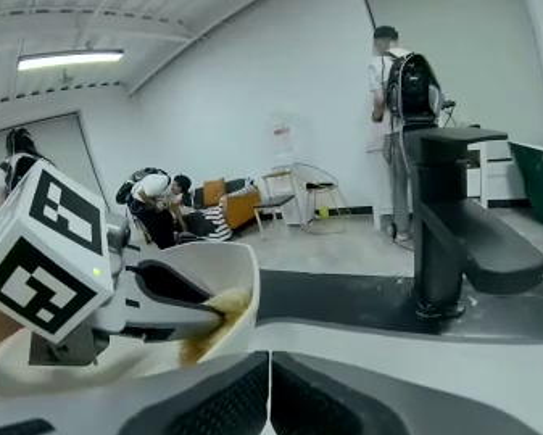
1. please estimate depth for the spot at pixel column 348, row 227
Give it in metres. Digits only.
2.42
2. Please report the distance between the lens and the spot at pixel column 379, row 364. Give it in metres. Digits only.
0.20
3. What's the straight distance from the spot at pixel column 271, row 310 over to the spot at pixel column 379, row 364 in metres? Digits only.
0.17
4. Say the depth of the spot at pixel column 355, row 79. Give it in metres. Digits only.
2.27
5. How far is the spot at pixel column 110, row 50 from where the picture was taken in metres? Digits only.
2.24
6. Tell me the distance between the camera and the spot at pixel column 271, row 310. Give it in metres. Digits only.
0.33
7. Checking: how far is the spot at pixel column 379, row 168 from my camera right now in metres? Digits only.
2.03
